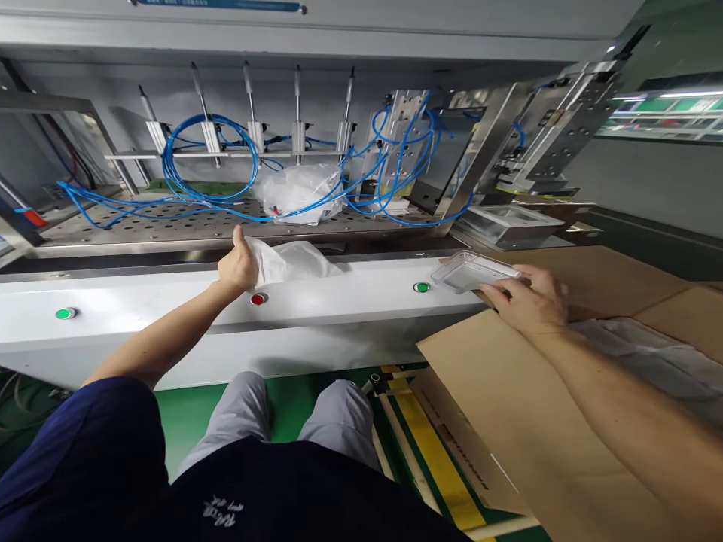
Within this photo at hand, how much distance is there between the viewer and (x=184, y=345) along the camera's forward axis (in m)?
0.301

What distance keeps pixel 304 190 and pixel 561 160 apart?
584mm

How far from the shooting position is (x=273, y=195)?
66.0cm

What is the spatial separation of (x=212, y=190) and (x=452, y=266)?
2.800ft

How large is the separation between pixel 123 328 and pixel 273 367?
754 mm

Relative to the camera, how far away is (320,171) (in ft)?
1.986

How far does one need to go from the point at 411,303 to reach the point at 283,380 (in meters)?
0.991

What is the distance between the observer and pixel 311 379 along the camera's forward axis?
48.29 inches

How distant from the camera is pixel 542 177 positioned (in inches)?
26.05

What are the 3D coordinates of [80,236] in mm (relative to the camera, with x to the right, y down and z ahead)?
(-683, -114, 428)

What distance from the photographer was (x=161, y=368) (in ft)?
0.888

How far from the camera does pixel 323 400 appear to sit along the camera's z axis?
0.704 metres

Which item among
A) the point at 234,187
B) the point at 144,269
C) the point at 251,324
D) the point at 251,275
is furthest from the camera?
the point at 234,187

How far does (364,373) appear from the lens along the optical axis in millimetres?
1345

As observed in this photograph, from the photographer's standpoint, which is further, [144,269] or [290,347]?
[290,347]

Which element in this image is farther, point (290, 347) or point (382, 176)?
point (290, 347)

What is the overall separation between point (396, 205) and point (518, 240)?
0.334m

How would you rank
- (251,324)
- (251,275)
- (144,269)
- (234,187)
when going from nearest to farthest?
(251,275) → (251,324) → (144,269) → (234,187)

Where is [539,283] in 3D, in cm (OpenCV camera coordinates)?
(26.1, 2.5, 44.4)

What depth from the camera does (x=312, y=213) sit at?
64.8 cm

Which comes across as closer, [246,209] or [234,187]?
[246,209]

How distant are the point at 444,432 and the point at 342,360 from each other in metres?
0.444

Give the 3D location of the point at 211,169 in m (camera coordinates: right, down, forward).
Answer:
(-0.664, -0.612, 0.925)
